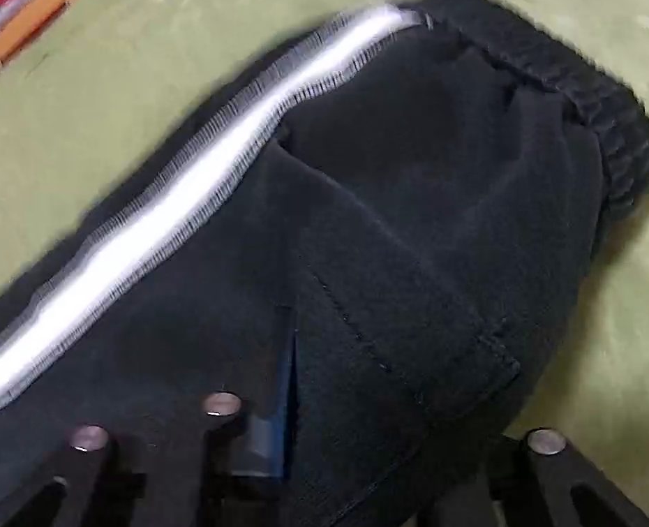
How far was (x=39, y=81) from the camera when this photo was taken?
601 mm

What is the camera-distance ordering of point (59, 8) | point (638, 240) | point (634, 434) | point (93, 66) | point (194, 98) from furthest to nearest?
point (59, 8) → point (93, 66) → point (194, 98) → point (638, 240) → point (634, 434)

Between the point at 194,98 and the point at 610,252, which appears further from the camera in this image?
the point at 194,98

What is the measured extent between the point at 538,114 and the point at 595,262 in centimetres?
6.6

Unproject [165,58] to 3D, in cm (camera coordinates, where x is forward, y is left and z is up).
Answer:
(40.7, 17.4, 21.9)

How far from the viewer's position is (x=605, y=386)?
13.3cm

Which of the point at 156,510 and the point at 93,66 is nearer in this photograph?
the point at 156,510

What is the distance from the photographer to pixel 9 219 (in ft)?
1.267

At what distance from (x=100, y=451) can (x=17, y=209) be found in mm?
447

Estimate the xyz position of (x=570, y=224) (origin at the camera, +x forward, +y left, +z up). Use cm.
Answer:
(12.3, -7.9, 1.1)

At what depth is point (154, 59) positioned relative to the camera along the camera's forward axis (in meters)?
0.419

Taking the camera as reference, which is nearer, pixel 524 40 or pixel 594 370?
pixel 594 370

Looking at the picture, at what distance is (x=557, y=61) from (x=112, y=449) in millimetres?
208

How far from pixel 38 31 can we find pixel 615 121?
1.183 metres

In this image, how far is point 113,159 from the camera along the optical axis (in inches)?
13.48

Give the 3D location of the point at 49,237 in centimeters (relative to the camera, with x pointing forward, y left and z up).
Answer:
(32.7, 24.3, 1.6)

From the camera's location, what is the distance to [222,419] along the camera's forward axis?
0.083 metres

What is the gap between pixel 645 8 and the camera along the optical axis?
19.8 centimetres

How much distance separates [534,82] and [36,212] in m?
0.434

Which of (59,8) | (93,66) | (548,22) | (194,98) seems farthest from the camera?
(59,8)

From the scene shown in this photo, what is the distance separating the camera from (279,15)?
354 mm

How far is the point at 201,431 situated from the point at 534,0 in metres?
0.322

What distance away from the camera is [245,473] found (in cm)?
7.6
